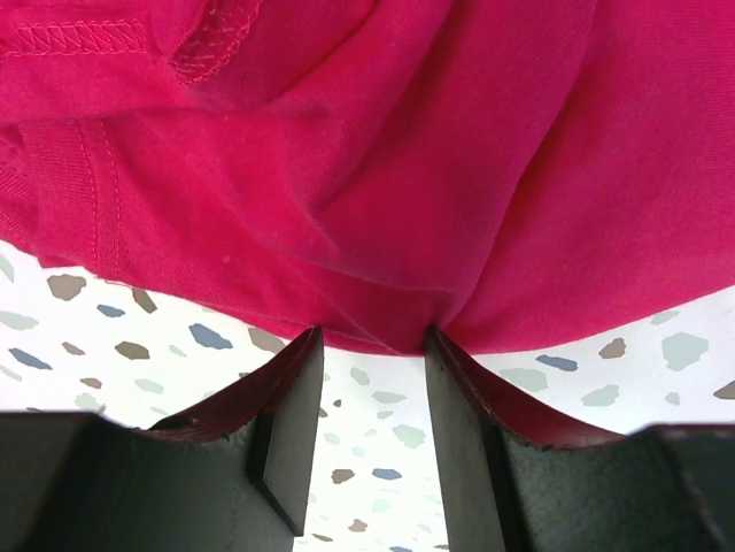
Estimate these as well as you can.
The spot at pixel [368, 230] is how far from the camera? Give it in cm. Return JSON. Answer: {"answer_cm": 11.3}
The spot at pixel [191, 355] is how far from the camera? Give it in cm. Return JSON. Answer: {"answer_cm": 19.8}
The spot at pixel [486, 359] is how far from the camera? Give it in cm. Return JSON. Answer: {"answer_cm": 17.4}
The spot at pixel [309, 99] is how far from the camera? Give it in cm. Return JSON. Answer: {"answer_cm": 8.4}
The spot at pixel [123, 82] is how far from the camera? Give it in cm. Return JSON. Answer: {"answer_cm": 9.9}
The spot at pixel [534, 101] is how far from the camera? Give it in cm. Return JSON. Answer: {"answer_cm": 9.0}
